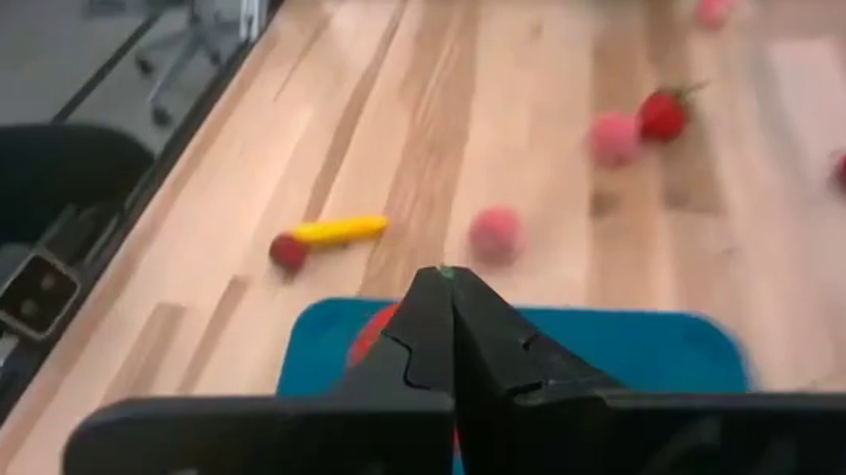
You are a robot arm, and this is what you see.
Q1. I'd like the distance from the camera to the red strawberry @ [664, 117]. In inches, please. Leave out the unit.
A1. 13.4

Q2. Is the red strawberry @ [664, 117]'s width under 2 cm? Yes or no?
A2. no

